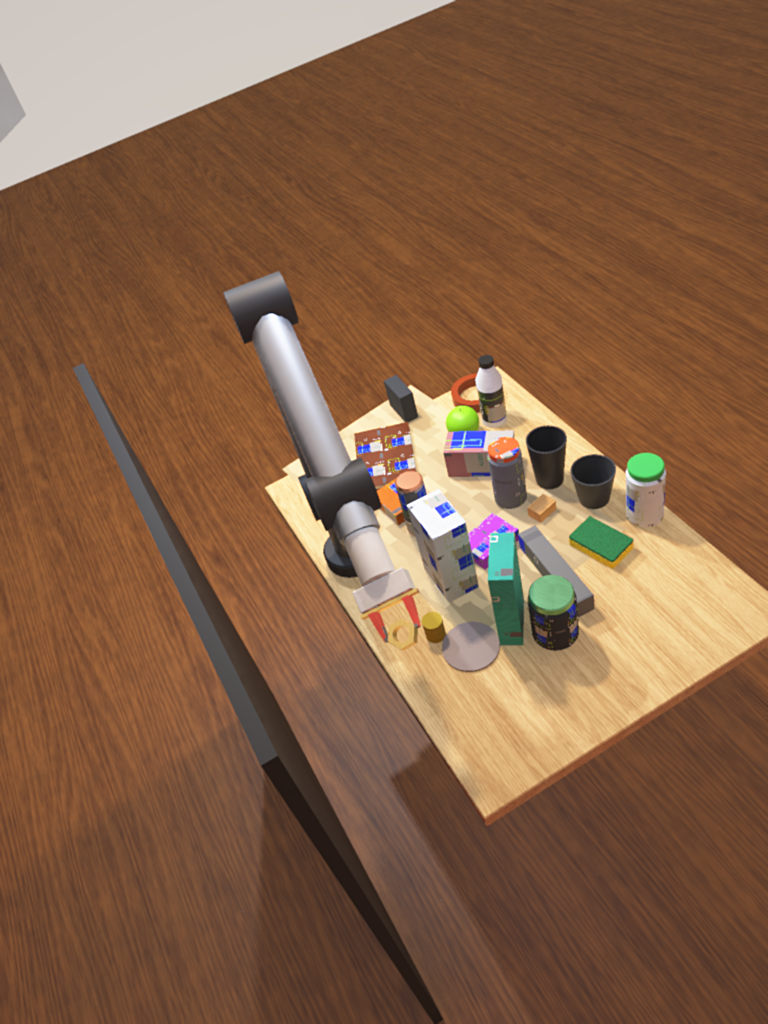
Is the surface at (319,418) less than 3 ft away from where the picture was taken?
=> no
What distance is the nut at (394,630) from the camera at?
=> 4.0 ft
Can you tell if the jar at (553,612) is more than 10 ft away from the camera?
=> no
What's the distance from my viewpoint to the bottle at (490,393)?
=> 5.7 ft
